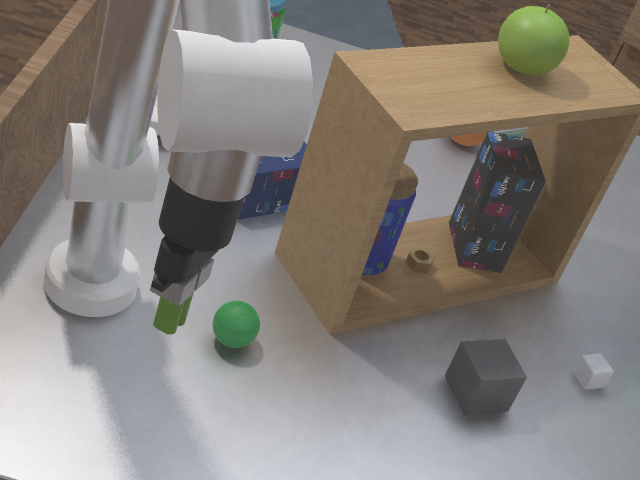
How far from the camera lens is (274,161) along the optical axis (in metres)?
1.435

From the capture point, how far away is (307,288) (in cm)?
135.5

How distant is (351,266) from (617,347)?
0.423 m

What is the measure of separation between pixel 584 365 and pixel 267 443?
0.439 m

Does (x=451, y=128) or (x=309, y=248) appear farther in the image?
(x=309, y=248)

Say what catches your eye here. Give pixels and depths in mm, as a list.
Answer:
- block (485, 376): 1247 mm
- cube (593, 371): 1347 mm

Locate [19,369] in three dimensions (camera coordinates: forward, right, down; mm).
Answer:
(1164, -324, 140)

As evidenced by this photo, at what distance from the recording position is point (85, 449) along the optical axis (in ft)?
3.631

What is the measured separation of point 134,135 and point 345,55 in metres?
0.270

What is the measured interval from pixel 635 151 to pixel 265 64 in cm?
127.1

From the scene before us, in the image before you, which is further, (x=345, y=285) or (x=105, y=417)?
(x=345, y=285)

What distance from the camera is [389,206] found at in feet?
4.339

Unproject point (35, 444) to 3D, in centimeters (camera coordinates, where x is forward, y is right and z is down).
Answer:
(109.6, -28.9, 20.8)

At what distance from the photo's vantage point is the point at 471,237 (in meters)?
1.433

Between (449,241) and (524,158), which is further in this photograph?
(449,241)

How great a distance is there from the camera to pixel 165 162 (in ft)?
4.933

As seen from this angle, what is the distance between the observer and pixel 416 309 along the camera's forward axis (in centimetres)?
138.4

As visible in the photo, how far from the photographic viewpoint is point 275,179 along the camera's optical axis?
1431mm
